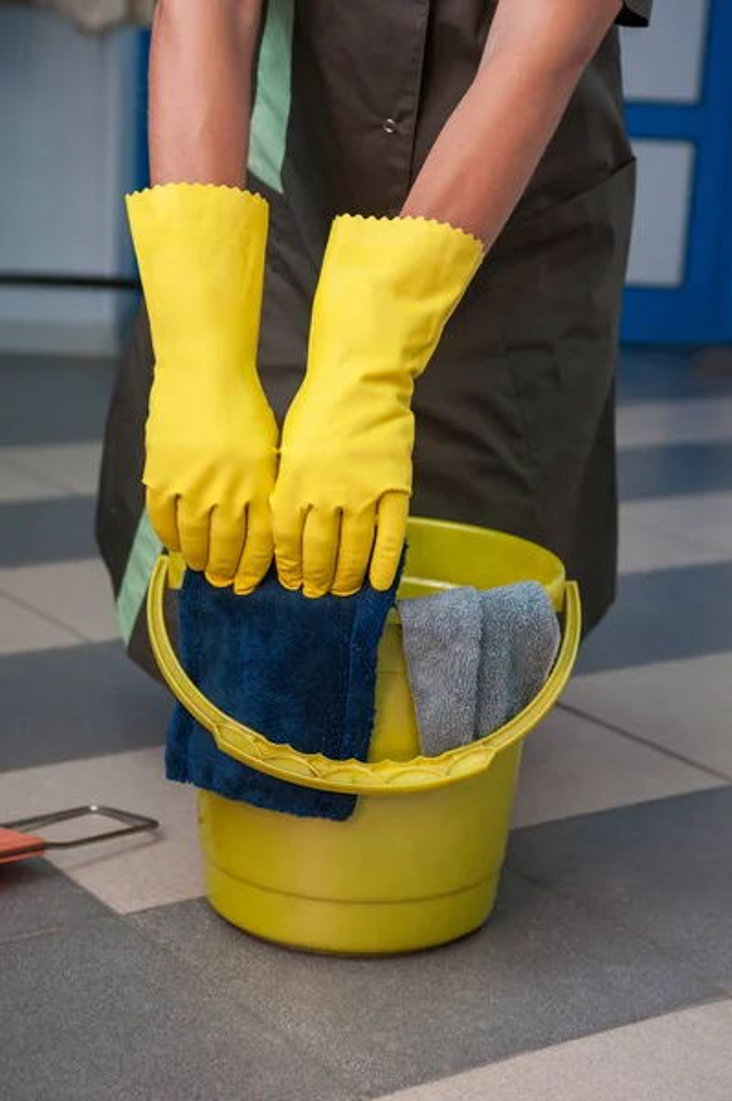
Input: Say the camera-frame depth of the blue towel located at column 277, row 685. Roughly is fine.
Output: Roughly 1.9 meters from the viewpoint.
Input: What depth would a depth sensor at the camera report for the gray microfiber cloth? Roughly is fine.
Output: 1.9 meters from the camera.
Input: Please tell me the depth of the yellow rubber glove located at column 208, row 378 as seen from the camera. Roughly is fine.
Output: It's 1.9 meters away.
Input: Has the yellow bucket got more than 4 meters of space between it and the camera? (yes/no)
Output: No.
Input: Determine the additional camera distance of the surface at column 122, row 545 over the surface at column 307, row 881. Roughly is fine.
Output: The surface at column 122, row 545 sits 0.5 meters further back.
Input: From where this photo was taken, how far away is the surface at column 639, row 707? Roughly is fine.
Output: The depth is 2.6 meters.
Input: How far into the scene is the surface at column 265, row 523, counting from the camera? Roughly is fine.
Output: Roughly 1.9 meters.
